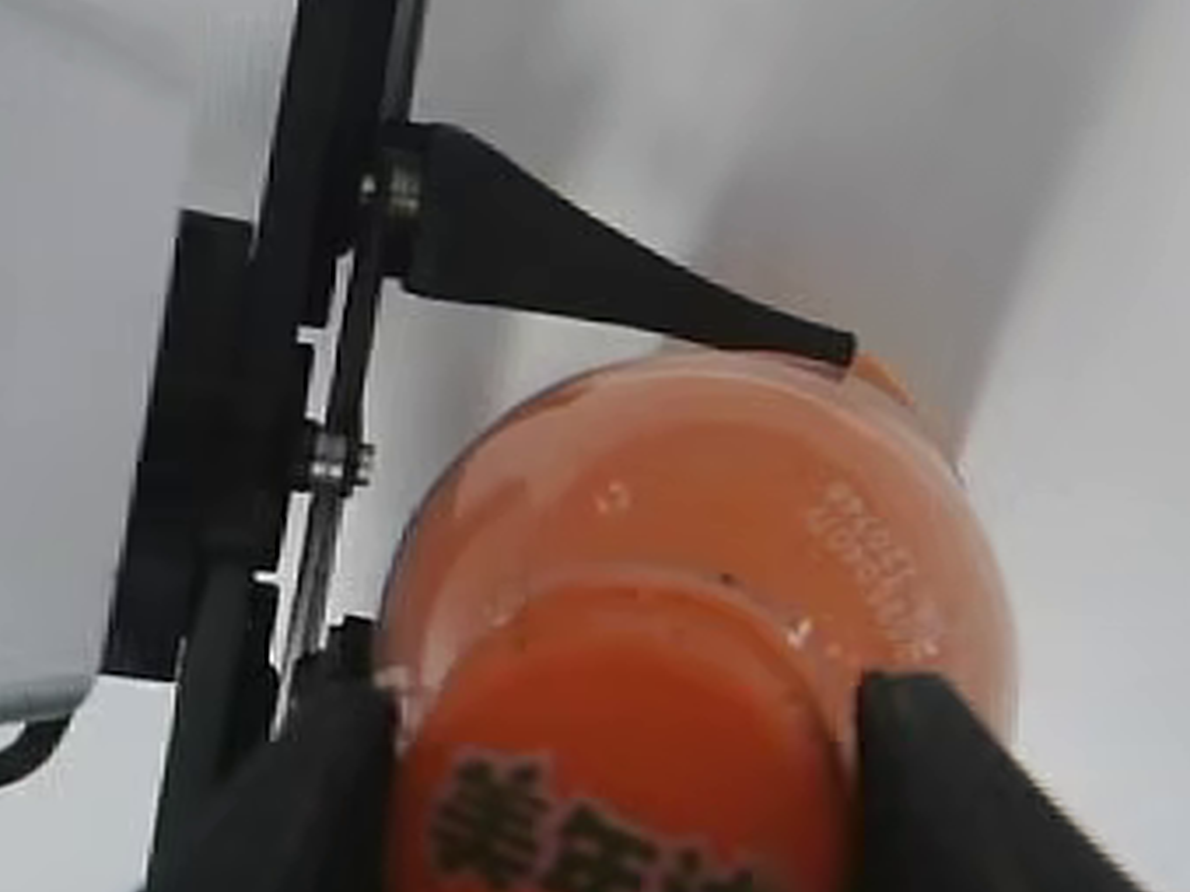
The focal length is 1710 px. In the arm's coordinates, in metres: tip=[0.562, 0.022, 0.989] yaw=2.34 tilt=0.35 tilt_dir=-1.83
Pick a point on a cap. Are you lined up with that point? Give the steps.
Cap: at (617, 872)
Where the gripper would land: (631, 814)
Error right in the picture ≈ 0.003 m
Error up in the picture ≈ 0.003 m
Picture right, in the arm's axes = (cos(yaw), sin(yaw)) = (cos(2.34), sin(2.34)) = (-0.696, 0.718)
Picture up, in the arm's axes = (-sin(yaw), cos(yaw)) = (-0.718, -0.696)
Move = error right × picture right + error up × picture up = 0.003 × (-0.696, 0.718) + 0.003 × (-0.718, -0.696) = (-0.004, 0.000) m
New position = tip + move = (0.562, 0.022) + (-0.004, 0.000) = (0.558, 0.022) m
Distance to move = √((-0.004)² + 0.000²) = 0.004 m
Lined up (within 0.02 m)? 0.004 < 0.02, so yes
